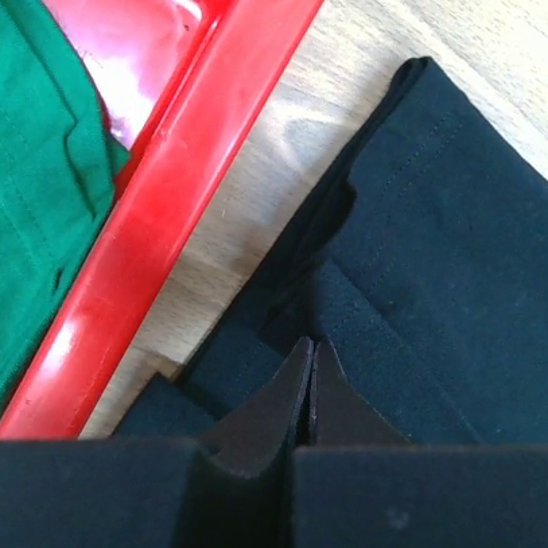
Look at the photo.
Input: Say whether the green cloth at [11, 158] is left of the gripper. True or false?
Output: true
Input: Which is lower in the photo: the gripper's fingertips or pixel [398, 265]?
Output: the gripper's fingertips
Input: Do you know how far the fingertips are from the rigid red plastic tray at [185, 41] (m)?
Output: 0.099
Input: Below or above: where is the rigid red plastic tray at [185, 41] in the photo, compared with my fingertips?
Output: above
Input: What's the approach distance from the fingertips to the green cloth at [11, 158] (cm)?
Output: 3.7
